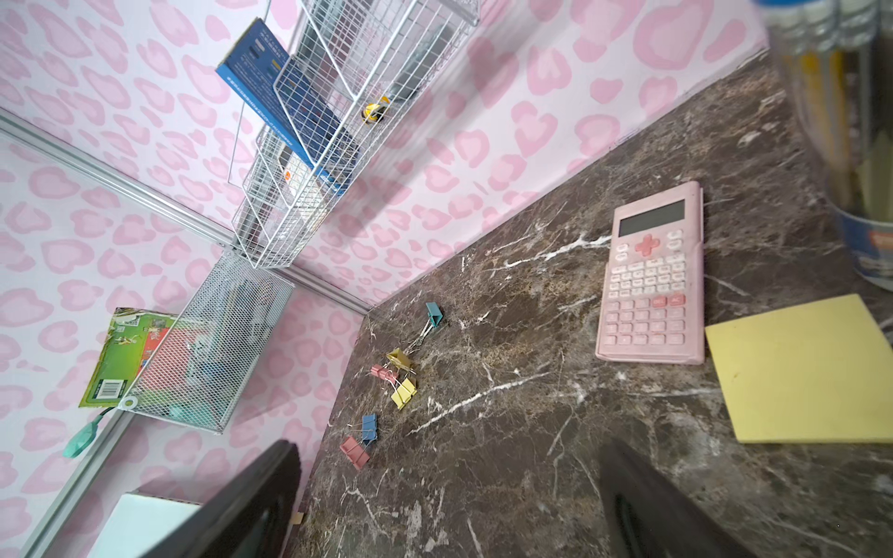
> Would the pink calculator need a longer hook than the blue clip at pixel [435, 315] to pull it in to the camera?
No
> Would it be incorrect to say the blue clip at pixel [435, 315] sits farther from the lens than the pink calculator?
No
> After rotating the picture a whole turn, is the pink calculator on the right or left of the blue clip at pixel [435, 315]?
Right
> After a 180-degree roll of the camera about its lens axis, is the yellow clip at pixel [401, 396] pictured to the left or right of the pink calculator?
Right
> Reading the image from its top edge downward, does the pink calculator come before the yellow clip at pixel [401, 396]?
Yes
